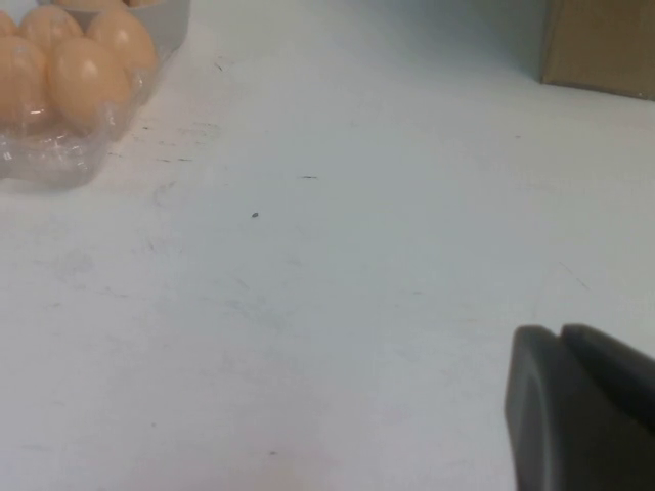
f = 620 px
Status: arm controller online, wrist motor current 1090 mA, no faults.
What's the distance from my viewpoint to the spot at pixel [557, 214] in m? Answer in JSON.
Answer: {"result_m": 0.339}
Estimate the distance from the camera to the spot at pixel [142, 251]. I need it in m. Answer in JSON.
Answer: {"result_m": 0.321}
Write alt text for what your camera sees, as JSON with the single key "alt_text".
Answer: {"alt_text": "A scuffed white surface with brown eggs in clear plastic packaging at the upper left, part of a brown box at the upper right, and a dark gripper at the lower right."}
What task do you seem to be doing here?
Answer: Possibly handling or packing eggs
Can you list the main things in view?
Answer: Eggs in clear plastic, a grey container, a brown box, a white surface, a dark gripper
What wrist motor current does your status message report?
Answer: 1090 mA
